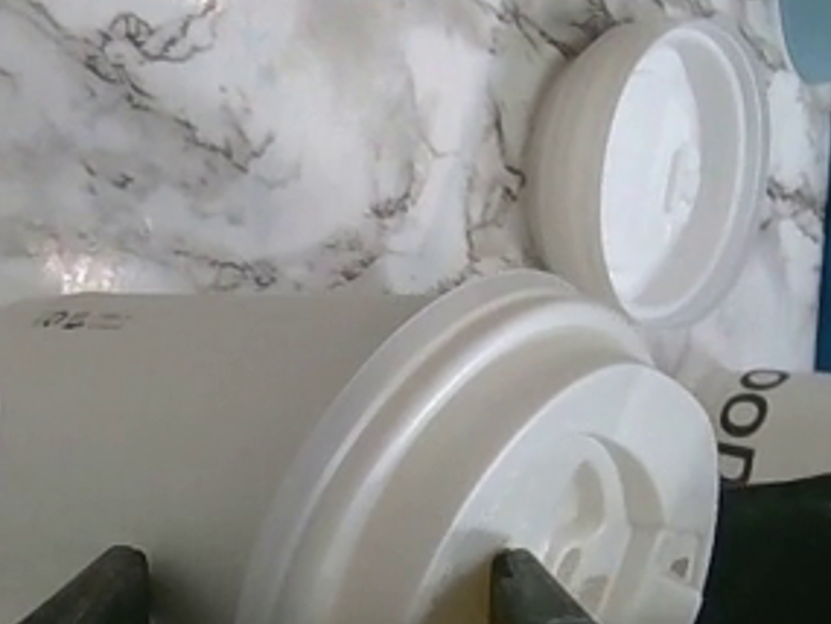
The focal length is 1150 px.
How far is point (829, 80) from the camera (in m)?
0.482
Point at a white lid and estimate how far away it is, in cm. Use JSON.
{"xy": [645, 147], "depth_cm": 34.2}
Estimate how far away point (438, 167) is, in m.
0.306
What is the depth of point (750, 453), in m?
0.434
